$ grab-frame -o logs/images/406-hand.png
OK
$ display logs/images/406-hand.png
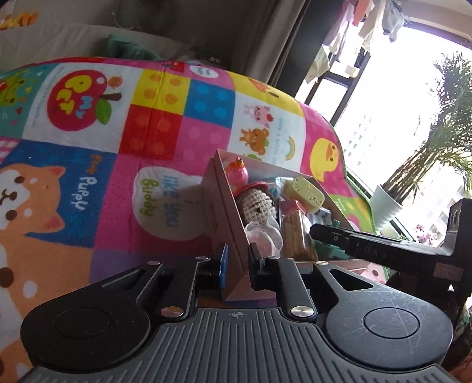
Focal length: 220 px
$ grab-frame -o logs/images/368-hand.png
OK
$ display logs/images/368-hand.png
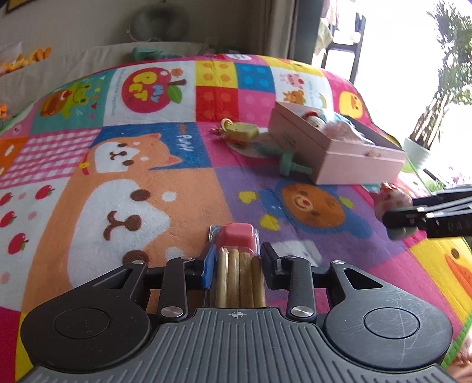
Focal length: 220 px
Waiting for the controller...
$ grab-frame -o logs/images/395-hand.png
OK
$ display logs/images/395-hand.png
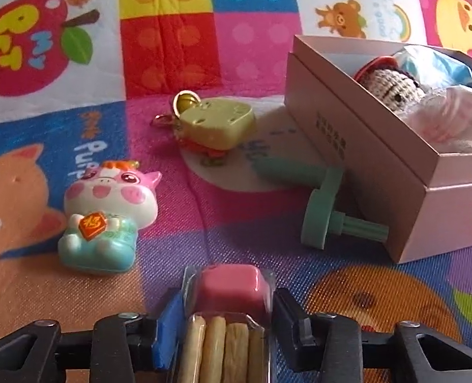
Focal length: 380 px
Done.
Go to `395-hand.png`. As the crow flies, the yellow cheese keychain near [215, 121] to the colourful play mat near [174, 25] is 0.177 m.
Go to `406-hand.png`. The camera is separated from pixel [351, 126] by 2.422 m.
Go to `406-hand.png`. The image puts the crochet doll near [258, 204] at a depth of 0.251 m.
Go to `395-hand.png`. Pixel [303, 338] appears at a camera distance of 0.095 m.
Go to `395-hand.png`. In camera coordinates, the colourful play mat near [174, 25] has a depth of 0.368 m.
